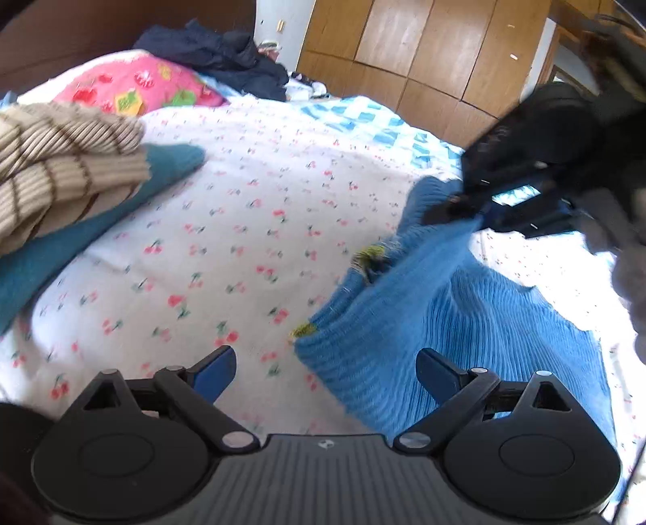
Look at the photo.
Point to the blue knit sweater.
x=464, y=322
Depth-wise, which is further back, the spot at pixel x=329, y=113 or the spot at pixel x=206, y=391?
The spot at pixel x=329, y=113
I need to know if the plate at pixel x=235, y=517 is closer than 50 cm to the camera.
Not found
